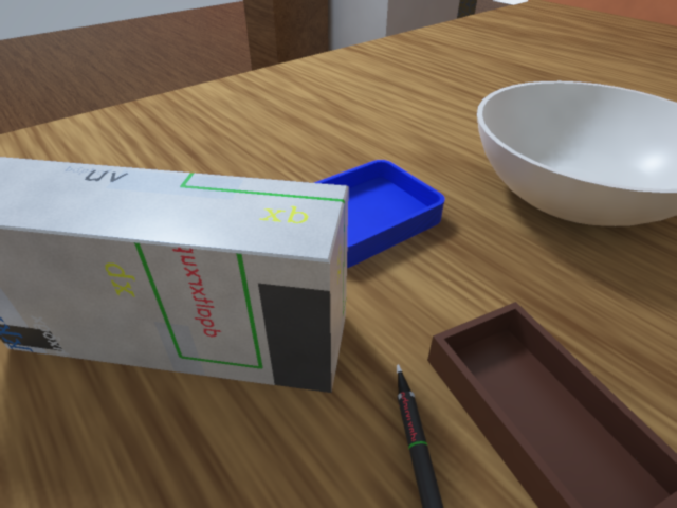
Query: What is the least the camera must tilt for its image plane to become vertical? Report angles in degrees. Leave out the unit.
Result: 41
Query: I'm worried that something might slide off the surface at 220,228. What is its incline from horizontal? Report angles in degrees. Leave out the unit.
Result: 0
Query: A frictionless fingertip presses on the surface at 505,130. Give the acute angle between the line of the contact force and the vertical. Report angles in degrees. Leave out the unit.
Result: 55
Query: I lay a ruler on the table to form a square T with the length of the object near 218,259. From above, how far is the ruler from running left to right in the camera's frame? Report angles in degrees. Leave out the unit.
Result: 82
